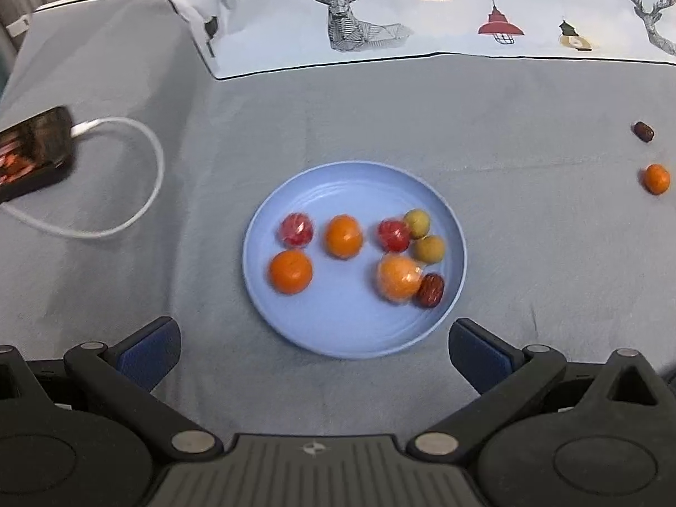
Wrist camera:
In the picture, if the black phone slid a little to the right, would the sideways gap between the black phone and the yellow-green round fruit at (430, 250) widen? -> no
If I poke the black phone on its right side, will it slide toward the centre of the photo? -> no
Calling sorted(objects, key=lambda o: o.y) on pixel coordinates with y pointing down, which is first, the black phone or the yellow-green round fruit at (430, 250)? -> the black phone
